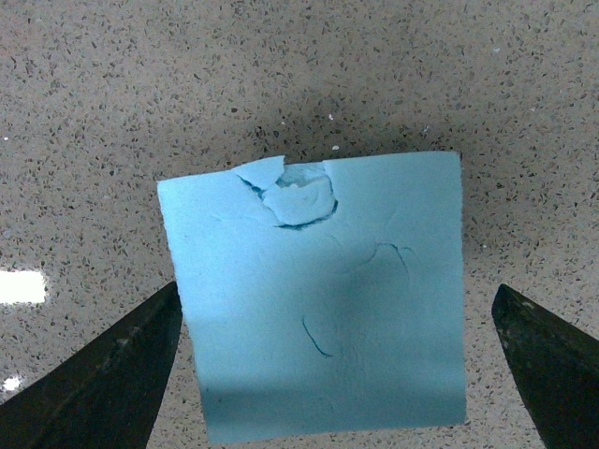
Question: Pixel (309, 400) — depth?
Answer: about 0.086 m

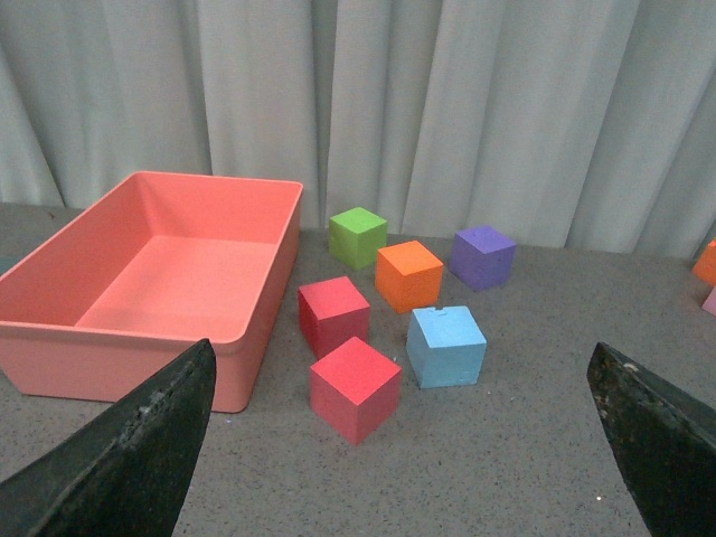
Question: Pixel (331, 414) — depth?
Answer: about 0.406 m

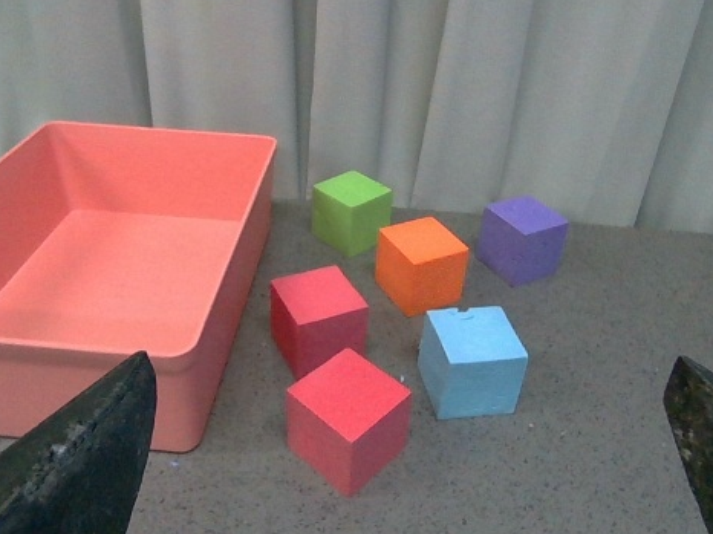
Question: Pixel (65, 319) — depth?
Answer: about 0.529 m

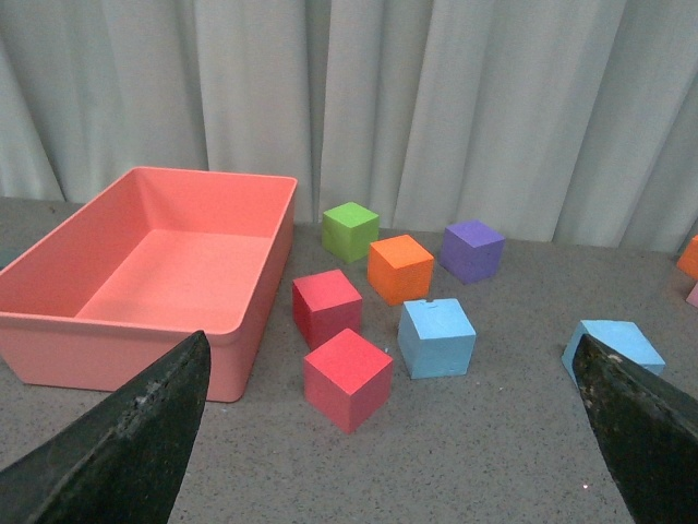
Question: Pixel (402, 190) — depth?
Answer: about 0.683 m

